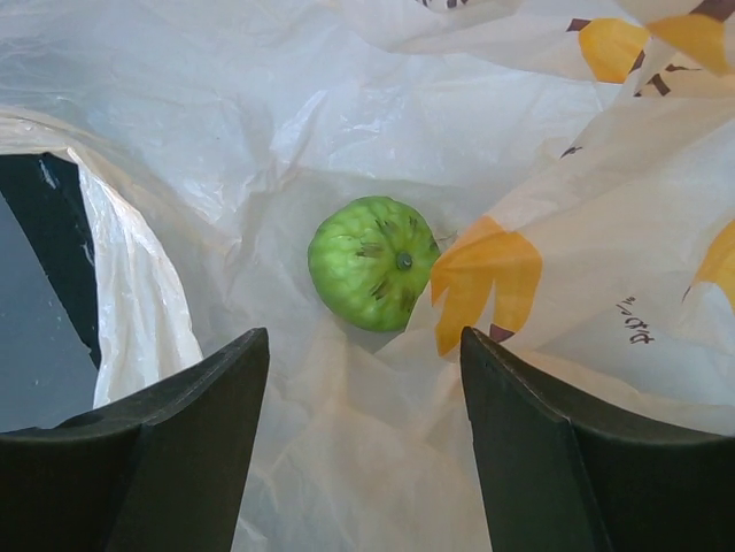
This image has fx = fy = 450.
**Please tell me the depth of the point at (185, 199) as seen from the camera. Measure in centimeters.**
About 33.1 cm.

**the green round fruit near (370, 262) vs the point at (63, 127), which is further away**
It's the point at (63, 127).

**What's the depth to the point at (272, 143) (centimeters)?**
Its depth is about 31.2 cm.

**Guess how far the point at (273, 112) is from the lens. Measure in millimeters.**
It's 313 mm away.

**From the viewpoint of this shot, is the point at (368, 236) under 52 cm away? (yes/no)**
yes

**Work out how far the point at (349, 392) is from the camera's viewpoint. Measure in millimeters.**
Maybe 300 mm.

